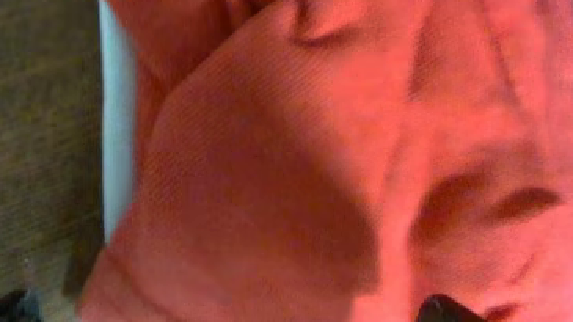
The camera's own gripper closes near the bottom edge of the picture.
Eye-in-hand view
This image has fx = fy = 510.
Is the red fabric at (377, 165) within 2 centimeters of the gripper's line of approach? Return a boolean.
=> false
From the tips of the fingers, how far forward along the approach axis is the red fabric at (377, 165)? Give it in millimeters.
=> 18
